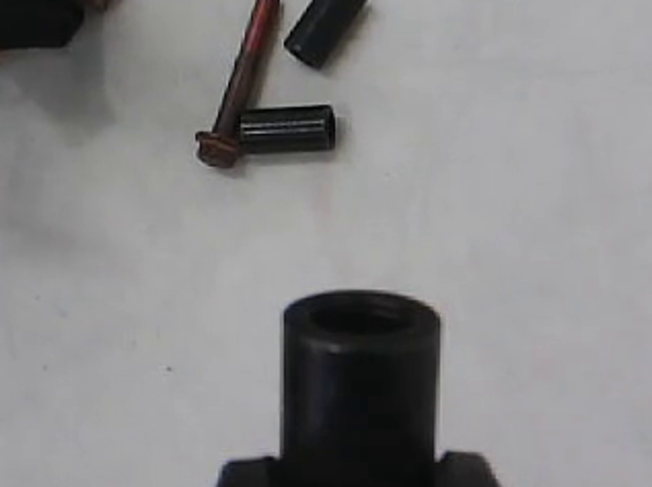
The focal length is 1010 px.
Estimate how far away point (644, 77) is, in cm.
37.3
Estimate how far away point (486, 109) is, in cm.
38.3
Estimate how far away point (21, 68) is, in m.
0.431
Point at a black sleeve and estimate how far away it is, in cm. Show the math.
Location: (360, 411)
Edge pixels: (280, 457), (435, 461)
Size in pixels = sqrt((435 - 280)^2 + (461 - 457)^2) = 155 px
Physical size: about 1.7 cm
Depth = focal length * physical size / size in pixels = 1010 * 1.7 / 155 = 11.1 cm
